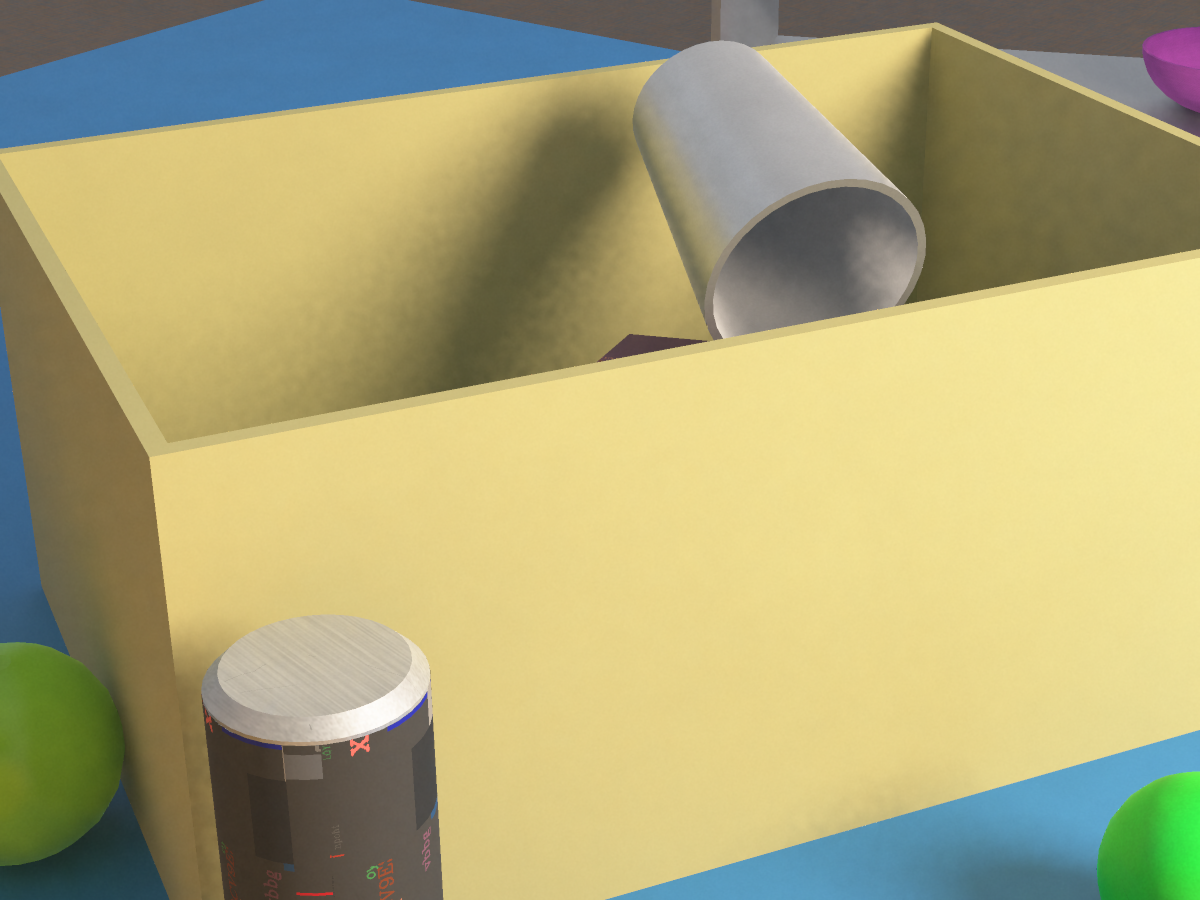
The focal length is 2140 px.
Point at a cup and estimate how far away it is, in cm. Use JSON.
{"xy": [748, 166], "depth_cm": 69.1}
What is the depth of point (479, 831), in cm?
60.0
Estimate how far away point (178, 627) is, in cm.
53.5
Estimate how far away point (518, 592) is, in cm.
57.3
